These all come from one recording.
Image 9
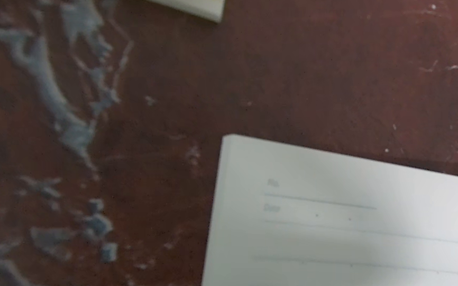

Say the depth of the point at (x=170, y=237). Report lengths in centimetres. The point at (x=170, y=237) sits about 9.8 centimeters away.
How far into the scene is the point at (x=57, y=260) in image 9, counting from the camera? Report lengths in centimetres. Estimated at 9.6 centimeters.
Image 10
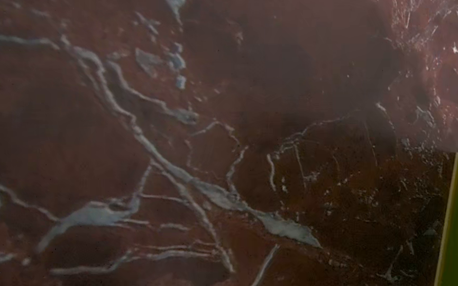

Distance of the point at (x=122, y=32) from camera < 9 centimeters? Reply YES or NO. NO.
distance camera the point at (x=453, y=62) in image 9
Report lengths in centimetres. It's roughly 10.5 centimeters from the lens.
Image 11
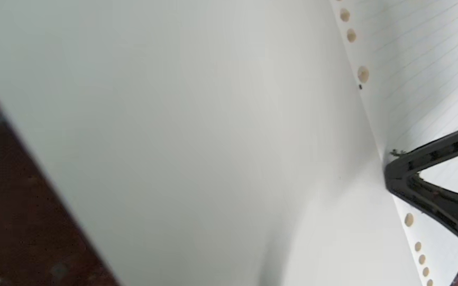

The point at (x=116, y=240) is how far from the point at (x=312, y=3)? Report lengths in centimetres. It comes to 12.3 centimeters.
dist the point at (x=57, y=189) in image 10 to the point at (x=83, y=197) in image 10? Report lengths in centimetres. The distance is about 0.7 centimeters.
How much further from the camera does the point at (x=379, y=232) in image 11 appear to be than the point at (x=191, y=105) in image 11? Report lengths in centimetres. Roughly 4.4 centimeters farther from the camera.
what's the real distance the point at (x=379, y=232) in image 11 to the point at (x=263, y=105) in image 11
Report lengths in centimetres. I get 9.6 centimeters.
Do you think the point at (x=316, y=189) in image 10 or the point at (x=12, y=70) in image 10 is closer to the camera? The point at (x=12, y=70) in image 10 is closest.
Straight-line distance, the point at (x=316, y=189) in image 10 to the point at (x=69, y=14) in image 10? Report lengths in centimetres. Straight line: 10.6 centimeters.
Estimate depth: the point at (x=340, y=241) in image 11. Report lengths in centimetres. That's 16.7 centimeters.
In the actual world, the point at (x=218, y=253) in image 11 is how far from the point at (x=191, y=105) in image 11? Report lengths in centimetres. That's roughly 5.3 centimeters.
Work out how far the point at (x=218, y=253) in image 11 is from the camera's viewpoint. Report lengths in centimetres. Close to 14.0 centimeters.
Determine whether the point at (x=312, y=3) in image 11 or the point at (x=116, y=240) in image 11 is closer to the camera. It's the point at (x=116, y=240) in image 11.
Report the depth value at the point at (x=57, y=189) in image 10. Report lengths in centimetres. 12.4 centimeters or so.
